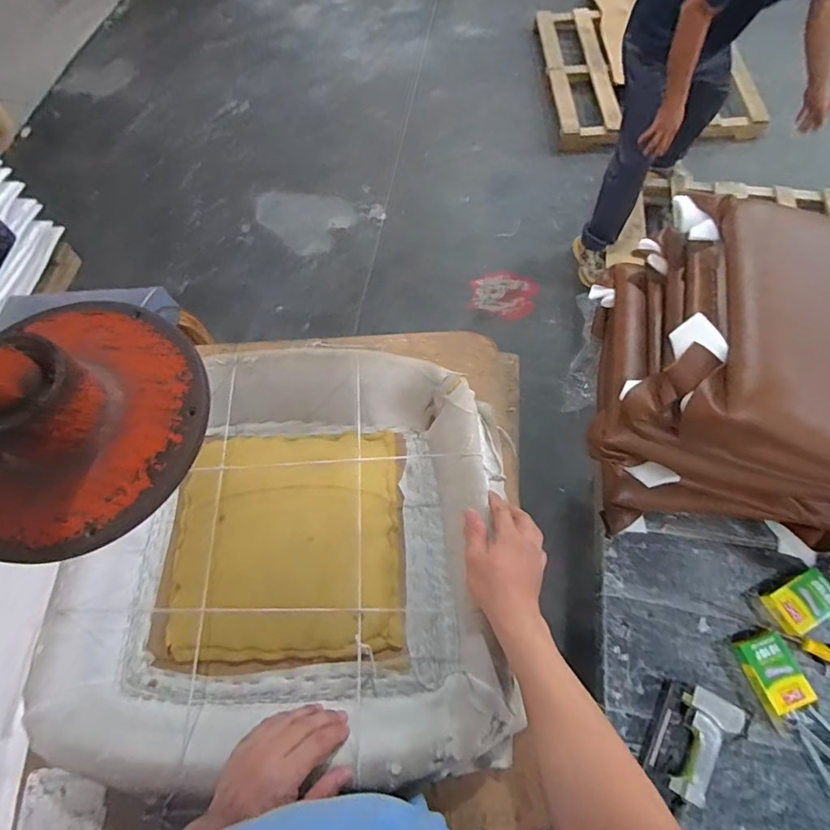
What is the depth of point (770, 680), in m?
0.803
